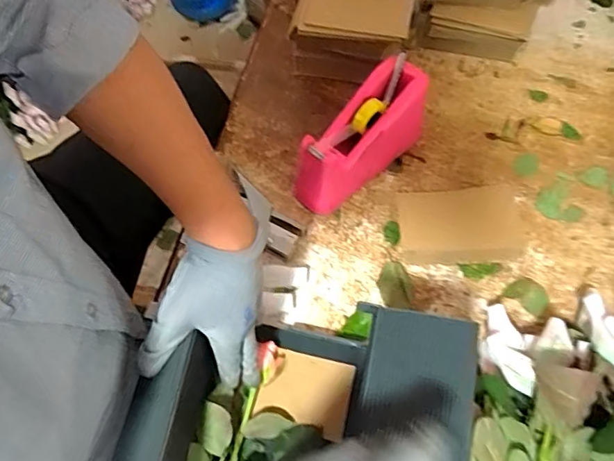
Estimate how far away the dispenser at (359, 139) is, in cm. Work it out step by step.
Opposite edges: (298, 201), (427, 75)
Real span ≈ 23.2 cm
Span in pixels = √((427 − 298)² + (201 − 75)²) = 180 px
Focal length ≈ 500 px
Distance = focal length × real span ÷ span in pixels = 500 × 23.2 ÷ 180 = 64.4 cm
